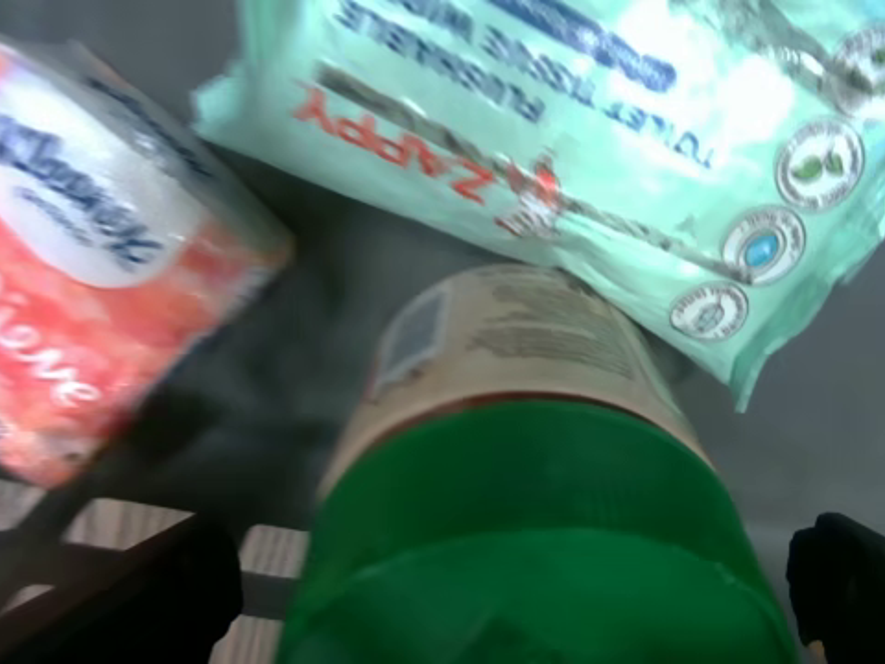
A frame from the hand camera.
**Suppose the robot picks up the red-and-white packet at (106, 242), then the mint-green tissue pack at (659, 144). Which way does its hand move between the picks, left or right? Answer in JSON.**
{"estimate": "right"}

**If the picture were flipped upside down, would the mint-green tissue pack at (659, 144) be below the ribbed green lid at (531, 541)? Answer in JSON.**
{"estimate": "yes"}

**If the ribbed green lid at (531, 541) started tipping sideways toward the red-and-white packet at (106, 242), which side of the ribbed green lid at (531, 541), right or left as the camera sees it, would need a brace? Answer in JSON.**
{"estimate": "left"}

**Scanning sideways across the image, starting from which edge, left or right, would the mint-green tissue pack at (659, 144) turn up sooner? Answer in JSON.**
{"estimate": "right"}

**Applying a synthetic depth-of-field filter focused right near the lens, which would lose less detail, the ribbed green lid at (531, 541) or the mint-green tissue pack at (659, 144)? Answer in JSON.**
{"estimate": "the ribbed green lid"}

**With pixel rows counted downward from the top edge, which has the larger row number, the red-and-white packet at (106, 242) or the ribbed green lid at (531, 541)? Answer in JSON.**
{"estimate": "the ribbed green lid"}

